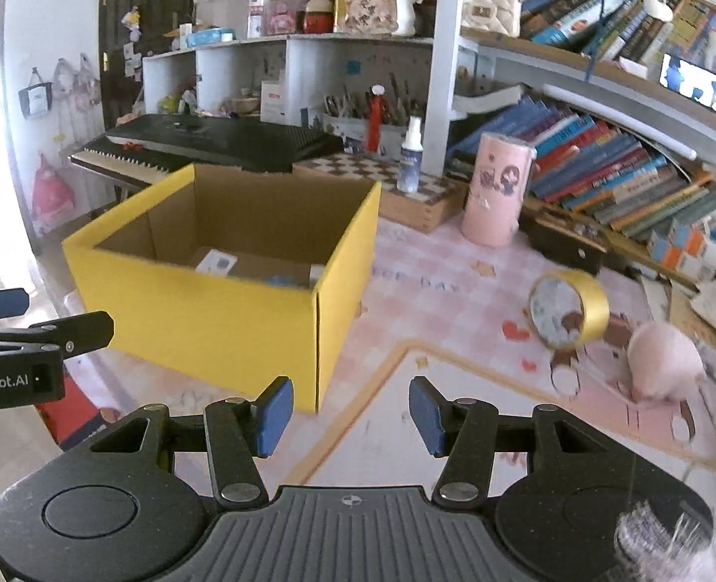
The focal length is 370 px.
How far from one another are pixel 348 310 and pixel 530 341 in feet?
0.66

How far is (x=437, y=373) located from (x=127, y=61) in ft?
7.31

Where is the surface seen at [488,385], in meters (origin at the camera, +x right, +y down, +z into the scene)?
(0.118, 0.085, 0.313)

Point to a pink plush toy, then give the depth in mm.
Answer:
(666,361), 265 mm

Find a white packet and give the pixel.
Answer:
(216, 264)

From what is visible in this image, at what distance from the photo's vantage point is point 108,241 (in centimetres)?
29.3

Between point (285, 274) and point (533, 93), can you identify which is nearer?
point (285, 274)

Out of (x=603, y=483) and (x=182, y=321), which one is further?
(x=182, y=321)

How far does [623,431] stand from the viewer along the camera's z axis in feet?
0.87

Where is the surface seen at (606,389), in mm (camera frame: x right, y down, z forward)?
(256, 100, 310)

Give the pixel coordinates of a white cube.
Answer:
[316,272]

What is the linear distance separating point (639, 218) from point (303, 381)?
648 millimetres

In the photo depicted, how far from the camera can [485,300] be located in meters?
0.42

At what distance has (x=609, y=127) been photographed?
501mm

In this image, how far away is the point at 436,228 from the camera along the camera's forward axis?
56.2cm

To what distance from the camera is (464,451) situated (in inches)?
2.73

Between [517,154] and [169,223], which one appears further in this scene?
[517,154]

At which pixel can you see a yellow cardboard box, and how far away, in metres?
(204, 324), 0.242 metres

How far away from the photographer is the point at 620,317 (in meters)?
0.41

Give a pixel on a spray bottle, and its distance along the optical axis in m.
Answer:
(410,157), 0.522 m

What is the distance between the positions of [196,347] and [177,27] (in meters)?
1.63

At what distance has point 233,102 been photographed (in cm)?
100.2

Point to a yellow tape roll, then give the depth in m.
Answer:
(569, 309), 0.411 m
